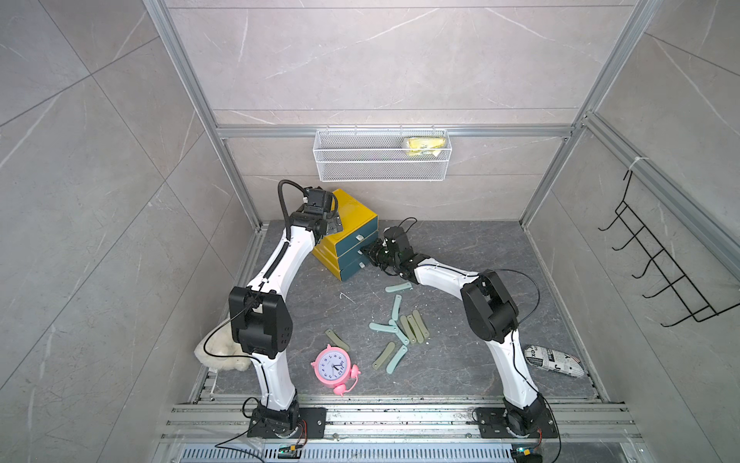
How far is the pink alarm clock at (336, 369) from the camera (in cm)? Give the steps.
Edge pixels: (324, 382), (349, 356)
Physical span ≈ 9.9 cm
Apparent span = √((349 - 324)² + (382 - 356)²) = 36 px
Focal length ≈ 280 px
Depth = focal length × physical span / apparent span = 280 × 9.9 / 36 = 77.0 cm
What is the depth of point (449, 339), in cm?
90.1
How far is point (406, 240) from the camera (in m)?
0.796
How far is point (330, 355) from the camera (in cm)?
84.4
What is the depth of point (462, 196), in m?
1.160
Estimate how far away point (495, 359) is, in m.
0.635
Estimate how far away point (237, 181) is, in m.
1.068
